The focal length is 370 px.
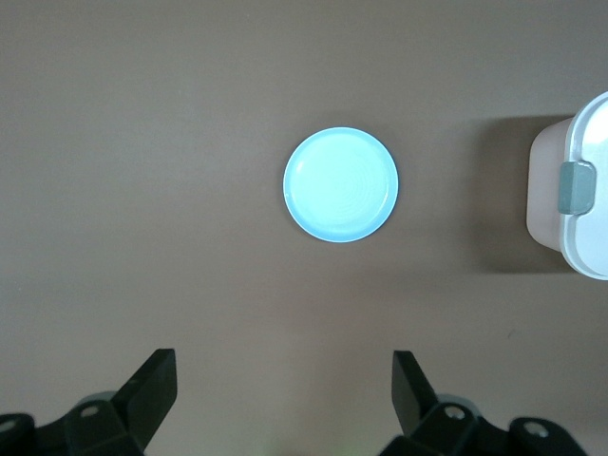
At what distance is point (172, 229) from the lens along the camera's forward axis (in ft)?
2.094

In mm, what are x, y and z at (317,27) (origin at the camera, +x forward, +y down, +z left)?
(583, -327, -17)

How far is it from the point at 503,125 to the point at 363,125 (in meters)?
0.225

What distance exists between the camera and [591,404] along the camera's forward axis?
2.125 feet

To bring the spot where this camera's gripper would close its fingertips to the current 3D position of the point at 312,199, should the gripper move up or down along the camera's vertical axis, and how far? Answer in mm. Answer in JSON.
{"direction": "up", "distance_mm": 117}

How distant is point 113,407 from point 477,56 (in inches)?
25.99

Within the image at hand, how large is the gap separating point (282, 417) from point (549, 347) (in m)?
0.492

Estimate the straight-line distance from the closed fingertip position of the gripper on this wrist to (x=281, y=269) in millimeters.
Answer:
476

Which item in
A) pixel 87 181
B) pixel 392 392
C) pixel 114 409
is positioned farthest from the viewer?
pixel 87 181

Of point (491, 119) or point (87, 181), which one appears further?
point (87, 181)

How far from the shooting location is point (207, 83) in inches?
23.70

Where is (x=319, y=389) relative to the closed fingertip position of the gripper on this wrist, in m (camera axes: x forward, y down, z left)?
(0.503, 0.225, -0.033)

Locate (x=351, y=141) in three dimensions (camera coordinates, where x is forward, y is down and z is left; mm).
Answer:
(593, -147, -72)

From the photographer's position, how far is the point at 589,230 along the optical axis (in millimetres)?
457

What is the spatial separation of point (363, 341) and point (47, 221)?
59.7 cm

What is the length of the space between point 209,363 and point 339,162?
42.7 centimetres

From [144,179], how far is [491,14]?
0.621 metres

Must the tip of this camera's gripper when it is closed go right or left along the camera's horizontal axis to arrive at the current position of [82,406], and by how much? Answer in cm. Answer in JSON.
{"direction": "left", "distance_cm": 5.6}

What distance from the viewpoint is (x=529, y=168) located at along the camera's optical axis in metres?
0.585

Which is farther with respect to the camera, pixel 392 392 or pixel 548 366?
pixel 548 366

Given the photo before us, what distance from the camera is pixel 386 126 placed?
599 millimetres

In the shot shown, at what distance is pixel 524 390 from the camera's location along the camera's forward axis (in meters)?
0.651

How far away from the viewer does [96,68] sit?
0.607 m

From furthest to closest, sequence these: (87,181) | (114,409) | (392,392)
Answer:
(87,181), (392,392), (114,409)

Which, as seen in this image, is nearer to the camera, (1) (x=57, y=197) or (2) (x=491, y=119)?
(2) (x=491, y=119)

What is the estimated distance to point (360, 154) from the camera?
0.598m

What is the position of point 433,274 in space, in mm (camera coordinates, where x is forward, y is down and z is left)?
(629, 72, -217)
